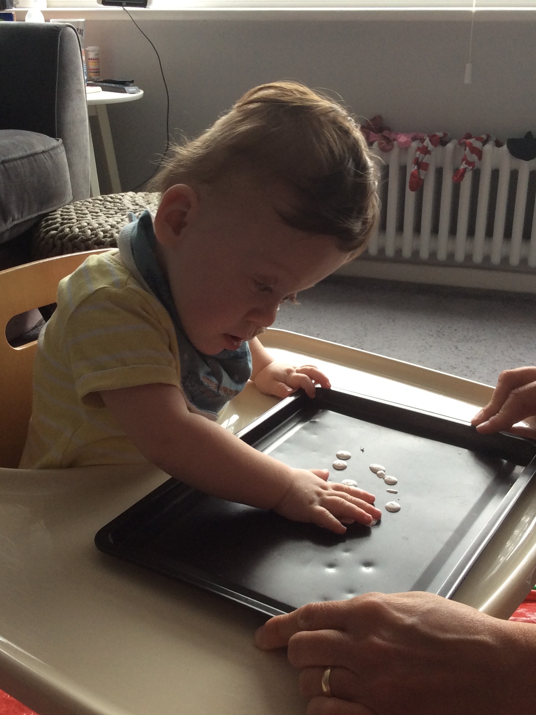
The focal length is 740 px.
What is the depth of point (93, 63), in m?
2.627
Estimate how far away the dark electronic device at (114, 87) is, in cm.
245.7
